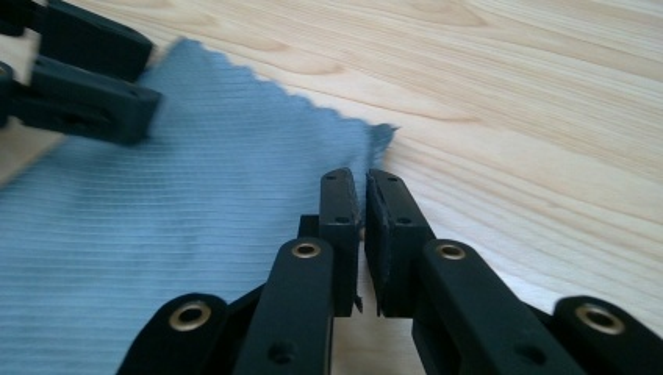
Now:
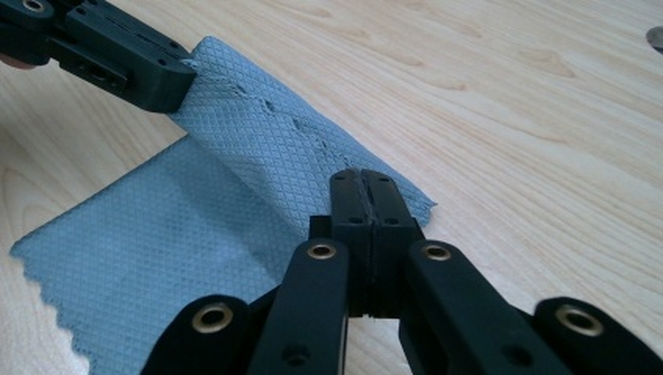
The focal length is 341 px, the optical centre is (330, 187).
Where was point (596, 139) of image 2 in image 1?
[519, 107]
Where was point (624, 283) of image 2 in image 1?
hidden
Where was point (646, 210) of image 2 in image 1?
[595, 201]
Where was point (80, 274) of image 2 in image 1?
out of view
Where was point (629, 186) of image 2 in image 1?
[568, 169]
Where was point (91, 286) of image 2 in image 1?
out of view
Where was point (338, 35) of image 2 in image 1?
[177, 28]
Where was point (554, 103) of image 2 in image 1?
[460, 67]
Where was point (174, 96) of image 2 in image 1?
moved
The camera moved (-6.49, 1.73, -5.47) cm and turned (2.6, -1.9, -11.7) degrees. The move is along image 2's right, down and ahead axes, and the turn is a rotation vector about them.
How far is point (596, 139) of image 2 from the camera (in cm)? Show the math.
Match in image 1: (519, 107)
Lens distortion: small
With the camera's turn undone = (519, 107) rotated by (-2.6, 1.9, 11.7) degrees = (544, 163)
Shift in x = 544 - 596 = -52 px
Pixels from centre = 544 - 330 = 214 px
Depth = (focal length * move right - pixels from centre * move ahead) / shift = (341 * (-6.49) - 214 * (-5.47)) / (-52) = (-2213.09 - (-1170.58)) / (-52) = -1042.51 / (-52) = 20.0 cm
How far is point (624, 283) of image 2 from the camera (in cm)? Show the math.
Match in image 1: hidden, so can't triangulate
Depth by eye ≈ 14.6 cm
